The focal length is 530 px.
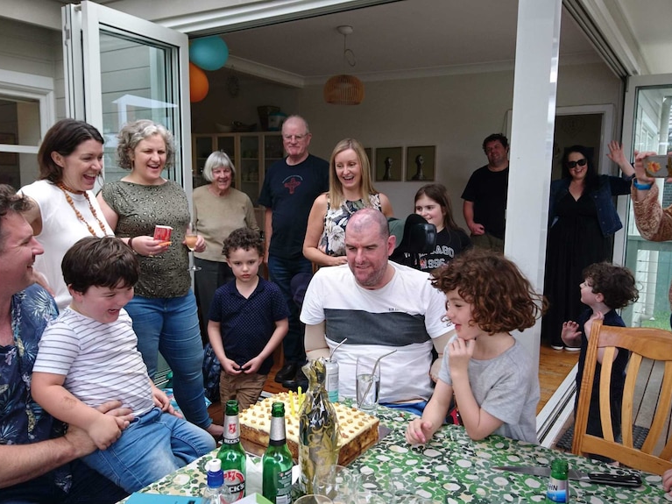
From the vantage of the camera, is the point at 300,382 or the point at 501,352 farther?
the point at 300,382

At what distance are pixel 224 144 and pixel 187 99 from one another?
144 inches

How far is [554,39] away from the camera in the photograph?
7.03 feet

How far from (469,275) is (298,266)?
81.1 inches

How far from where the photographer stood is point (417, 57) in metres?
5.67

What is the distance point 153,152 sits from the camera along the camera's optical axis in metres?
2.41

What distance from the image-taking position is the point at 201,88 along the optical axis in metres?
4.18

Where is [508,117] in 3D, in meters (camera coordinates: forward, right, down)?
(5.69, 1.84, -1.44)

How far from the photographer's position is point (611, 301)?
2.45 m

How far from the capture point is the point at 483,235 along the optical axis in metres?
4.83

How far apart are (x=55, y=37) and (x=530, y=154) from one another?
12.1ft

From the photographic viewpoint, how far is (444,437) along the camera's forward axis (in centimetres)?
138

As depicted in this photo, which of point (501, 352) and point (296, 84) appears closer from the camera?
point (501, 352)

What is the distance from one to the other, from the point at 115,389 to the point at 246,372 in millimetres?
1176

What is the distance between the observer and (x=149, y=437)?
151 cm

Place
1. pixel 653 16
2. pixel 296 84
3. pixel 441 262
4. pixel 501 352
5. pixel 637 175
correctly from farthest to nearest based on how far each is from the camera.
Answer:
1. pixel 296 84
2. pixel 653 16
3. pixel 441 262
4. pixel 637 175
5. pixel 501 352

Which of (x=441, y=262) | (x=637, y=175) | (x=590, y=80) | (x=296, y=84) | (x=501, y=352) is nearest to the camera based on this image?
(x=501, y=352)

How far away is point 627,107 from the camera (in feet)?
14.9

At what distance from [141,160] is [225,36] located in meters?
3.03

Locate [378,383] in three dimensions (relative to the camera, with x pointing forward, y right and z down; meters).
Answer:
(1.53, 0.12, 0.38)

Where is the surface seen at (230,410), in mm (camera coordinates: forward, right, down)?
(1063, -213, 321)

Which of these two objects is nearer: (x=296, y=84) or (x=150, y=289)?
(x=150, y=289)

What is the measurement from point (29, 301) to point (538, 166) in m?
1.91
